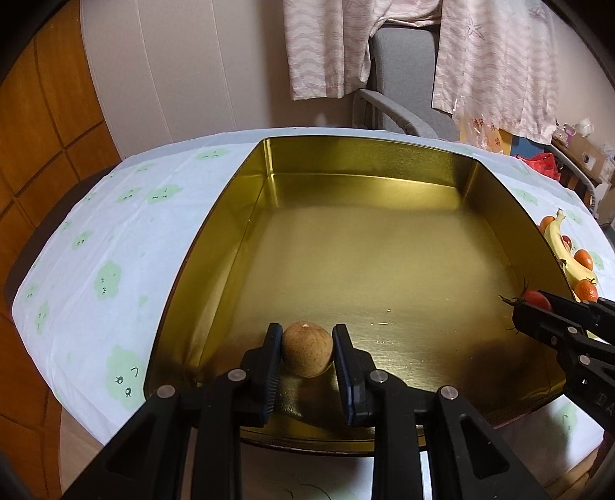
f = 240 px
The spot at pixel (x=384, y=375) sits 75 mm from the camera.
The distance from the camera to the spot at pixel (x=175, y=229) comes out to 233 mm.
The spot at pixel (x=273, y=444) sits 68 mm from the camera.
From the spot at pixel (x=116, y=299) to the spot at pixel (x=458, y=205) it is 393 mm.
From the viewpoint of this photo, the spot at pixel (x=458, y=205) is 235 mm away.
